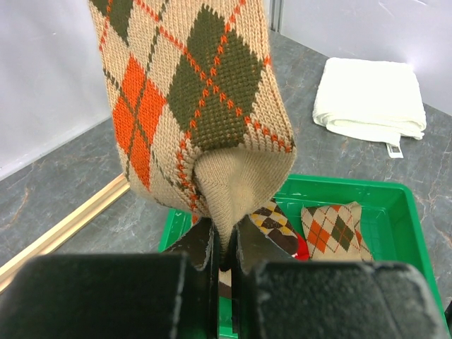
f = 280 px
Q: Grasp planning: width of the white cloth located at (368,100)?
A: approximately 21.3 centimeters
